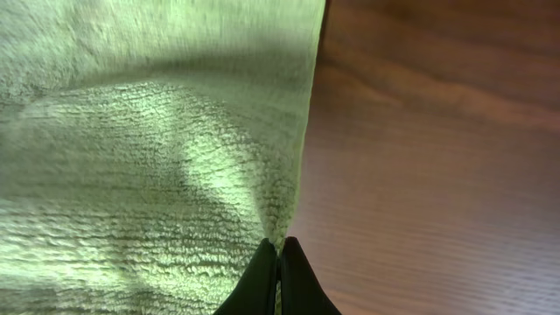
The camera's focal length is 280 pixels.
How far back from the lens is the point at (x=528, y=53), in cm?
17.5 cm or so.
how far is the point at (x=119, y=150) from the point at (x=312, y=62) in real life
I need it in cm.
13.1 cm or so.
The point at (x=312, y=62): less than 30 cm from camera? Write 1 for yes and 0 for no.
1
